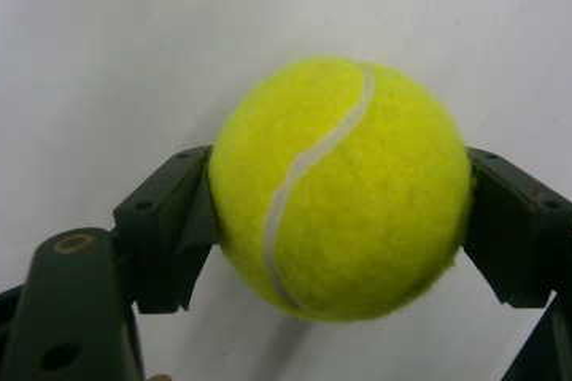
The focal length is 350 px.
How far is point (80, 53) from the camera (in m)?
0.108
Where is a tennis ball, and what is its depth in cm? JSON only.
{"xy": [339, 165], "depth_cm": 6.1}
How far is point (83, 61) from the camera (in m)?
0.109
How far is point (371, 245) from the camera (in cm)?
6.2
